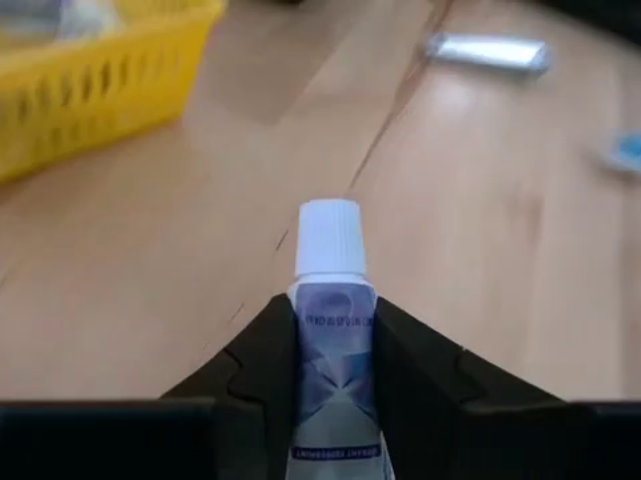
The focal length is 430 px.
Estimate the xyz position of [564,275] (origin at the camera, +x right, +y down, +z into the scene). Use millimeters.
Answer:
(111, 16, 204)

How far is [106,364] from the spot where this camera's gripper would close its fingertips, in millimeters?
76

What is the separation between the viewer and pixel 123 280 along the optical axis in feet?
0.484

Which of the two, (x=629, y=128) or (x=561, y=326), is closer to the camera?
(x=561, y=326)

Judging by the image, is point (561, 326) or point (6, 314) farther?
point (561, 326)

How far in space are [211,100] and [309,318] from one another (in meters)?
0.152

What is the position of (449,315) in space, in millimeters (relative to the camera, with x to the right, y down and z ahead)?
(51, 30, 176)

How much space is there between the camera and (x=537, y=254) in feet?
0.680

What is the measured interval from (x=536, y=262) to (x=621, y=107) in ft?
0.580

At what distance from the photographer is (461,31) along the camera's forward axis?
0.310 meters

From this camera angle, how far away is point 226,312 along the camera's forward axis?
0.495 feet

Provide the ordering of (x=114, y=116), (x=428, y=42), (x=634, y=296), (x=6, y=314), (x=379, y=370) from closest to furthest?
(x=379, y=370) → (x=6, y=314) → (x=114, y=116) → (x=634, y=296) → (x=428, y=42)

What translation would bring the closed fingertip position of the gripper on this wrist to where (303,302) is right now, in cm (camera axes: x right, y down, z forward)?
(-0.7, -0.7, -1.7)

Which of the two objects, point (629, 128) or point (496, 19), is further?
point (496, 19)

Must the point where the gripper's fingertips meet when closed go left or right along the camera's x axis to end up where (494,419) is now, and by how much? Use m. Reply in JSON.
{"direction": "right", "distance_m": 0.017}

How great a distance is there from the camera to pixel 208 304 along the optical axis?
151 millimetres

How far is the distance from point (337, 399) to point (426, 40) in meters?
0.269

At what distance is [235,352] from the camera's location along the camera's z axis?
74mm

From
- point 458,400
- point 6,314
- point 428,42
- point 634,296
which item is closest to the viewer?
point 458,400

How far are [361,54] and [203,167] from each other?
0.444ft

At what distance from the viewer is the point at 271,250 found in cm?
17.0

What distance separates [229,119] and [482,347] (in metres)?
0.149

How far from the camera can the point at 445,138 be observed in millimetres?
237

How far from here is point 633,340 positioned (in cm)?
19.4

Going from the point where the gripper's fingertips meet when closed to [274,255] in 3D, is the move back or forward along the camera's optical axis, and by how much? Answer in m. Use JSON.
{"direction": "forward", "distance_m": 0.059}

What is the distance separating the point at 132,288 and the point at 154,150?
6.6 cm

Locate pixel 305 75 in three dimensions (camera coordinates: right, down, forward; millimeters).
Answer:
(-9, -90, 238)
